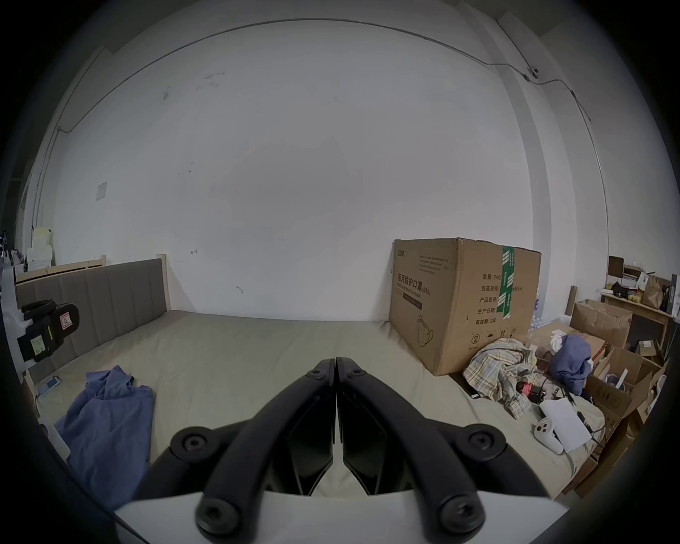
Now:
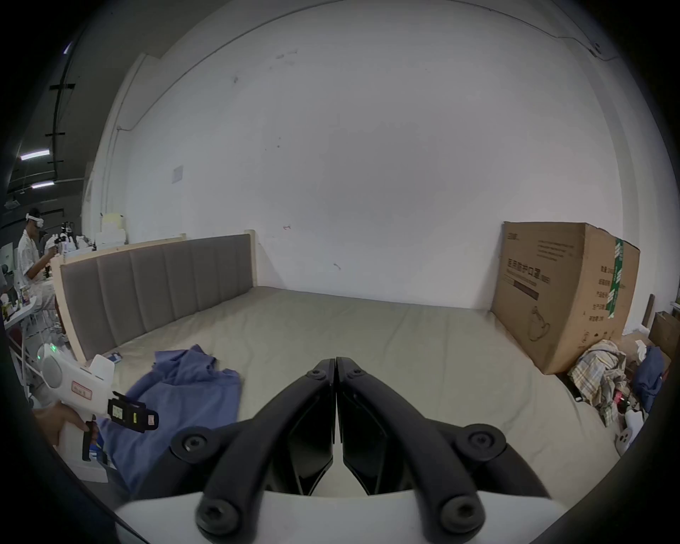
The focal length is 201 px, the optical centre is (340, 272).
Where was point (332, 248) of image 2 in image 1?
[234, 271]
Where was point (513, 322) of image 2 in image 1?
[405, 330]
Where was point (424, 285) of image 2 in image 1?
[321, 302]
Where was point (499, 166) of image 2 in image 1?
[392, 189]
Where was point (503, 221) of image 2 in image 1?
[395, 239]
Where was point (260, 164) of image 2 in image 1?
[173, 188]
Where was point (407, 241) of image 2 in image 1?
[301, 262]
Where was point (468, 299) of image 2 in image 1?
[365, 312]
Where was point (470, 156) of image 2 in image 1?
[364, 181]
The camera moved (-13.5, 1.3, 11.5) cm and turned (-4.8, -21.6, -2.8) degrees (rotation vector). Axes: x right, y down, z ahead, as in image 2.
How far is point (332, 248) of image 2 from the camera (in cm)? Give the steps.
Same point in image 1: (234, 271)
Lens distortion: too large to triangulate
Estimated depth ≈ 114.8 cm
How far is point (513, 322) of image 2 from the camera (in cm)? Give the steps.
Same point in image 1: (405, 330)
Lens distortion: too large to triangulate
Estimated depth ≈ 67.4 cm
